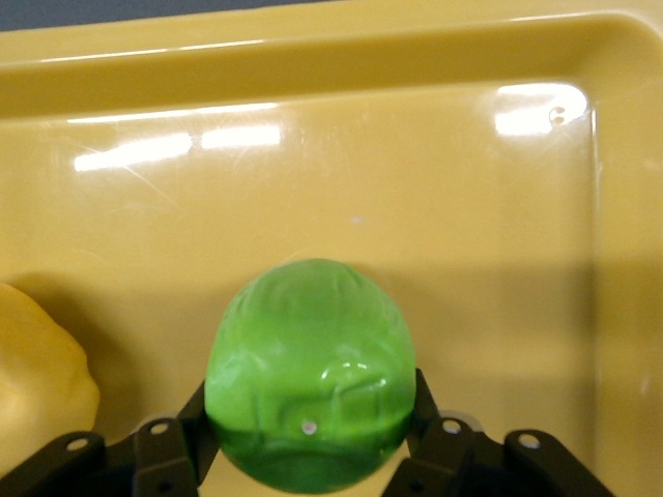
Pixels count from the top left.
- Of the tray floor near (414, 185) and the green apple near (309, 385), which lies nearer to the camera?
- The green apple
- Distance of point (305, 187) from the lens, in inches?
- 7.0 inches
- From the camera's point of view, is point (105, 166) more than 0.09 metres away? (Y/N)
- Y
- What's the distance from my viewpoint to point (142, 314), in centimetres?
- 18.8 centimetres
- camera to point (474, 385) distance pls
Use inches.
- 7.1 inches
